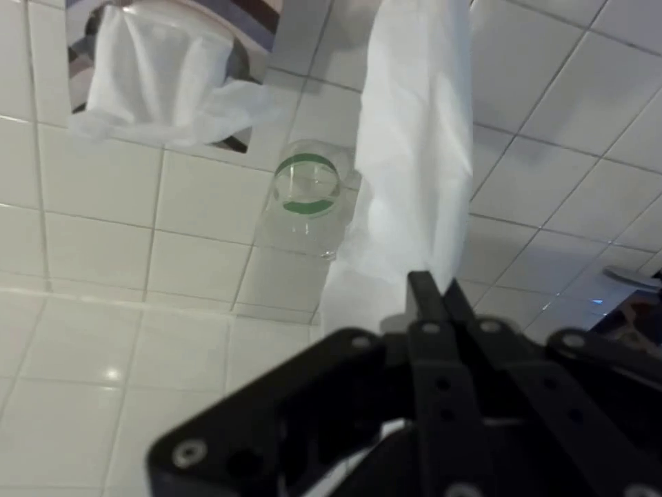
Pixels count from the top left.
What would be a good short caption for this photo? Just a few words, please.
Black gripper holding white tissue by tiled wall
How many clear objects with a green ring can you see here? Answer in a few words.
Just one
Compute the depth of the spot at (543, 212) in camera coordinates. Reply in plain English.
Maybe 587 millimeters.
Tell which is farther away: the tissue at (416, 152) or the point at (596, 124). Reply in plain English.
My answer is the point at (596, 124).
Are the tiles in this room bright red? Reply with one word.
No
